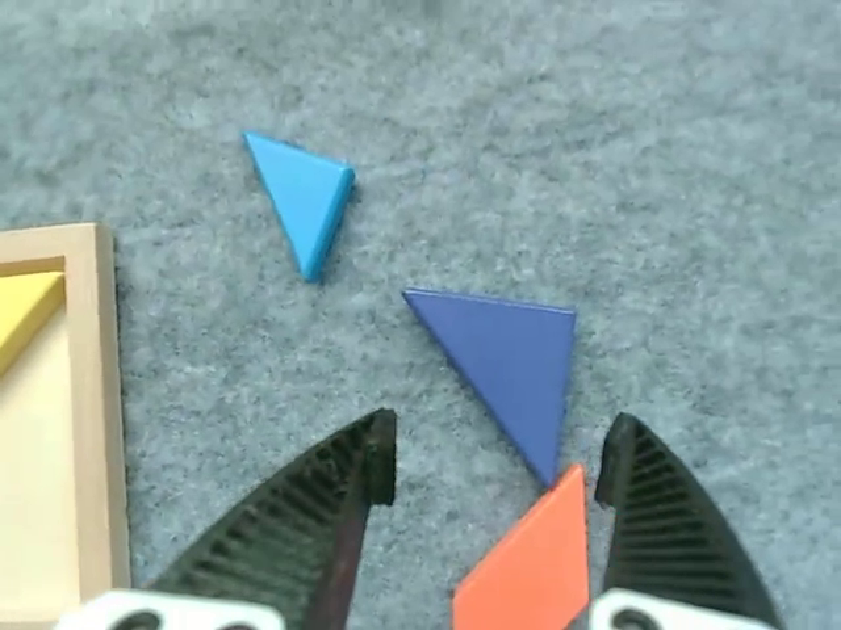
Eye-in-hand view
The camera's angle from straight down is 9°.
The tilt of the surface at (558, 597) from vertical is 89°.
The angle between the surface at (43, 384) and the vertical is 88°.
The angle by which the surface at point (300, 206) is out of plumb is 88°.
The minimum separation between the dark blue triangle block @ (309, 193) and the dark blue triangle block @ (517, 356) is 2.5 centimeters.
